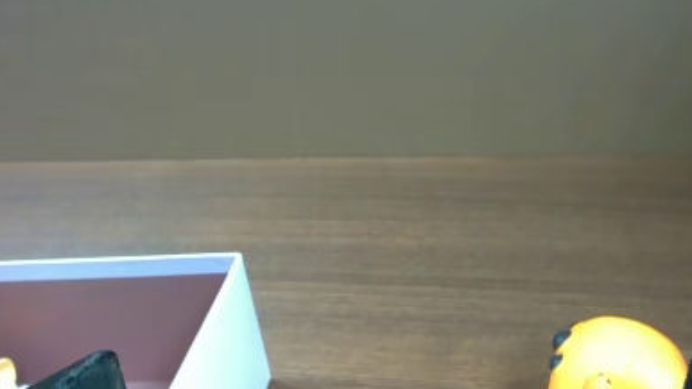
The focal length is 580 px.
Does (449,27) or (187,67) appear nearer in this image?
(449,27)

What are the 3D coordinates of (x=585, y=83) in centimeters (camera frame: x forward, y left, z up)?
(56.4, -24.4, 11.3)

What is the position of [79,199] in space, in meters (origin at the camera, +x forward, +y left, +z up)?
(0.643, 0.274, -0.005)

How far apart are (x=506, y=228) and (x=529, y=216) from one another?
30mm

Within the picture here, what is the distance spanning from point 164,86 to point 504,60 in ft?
1.236

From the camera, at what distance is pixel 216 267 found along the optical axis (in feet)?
1.082

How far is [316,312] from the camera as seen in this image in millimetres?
421

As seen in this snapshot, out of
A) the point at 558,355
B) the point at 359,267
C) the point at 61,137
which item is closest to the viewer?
the point at 558,355

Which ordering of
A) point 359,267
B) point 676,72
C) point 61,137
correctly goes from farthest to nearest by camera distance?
point 61,137
point 676,72
point 359,267

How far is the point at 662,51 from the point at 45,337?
1.832 feet

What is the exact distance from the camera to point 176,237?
1.788 ft

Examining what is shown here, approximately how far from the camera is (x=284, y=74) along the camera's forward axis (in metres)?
0.634

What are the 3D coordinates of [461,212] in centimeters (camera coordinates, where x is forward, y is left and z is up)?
(52.0, -10.5, -1.6)

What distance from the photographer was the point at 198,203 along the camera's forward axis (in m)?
0.604

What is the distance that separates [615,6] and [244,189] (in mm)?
410

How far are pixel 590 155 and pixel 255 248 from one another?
0.357m

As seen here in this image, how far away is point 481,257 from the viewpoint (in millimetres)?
455

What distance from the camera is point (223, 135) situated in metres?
0.689

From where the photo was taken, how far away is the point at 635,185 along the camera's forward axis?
0.523m

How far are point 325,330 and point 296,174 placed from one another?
261 millimetres

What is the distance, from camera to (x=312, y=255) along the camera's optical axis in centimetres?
49.0

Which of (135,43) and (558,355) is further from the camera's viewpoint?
(135,43)
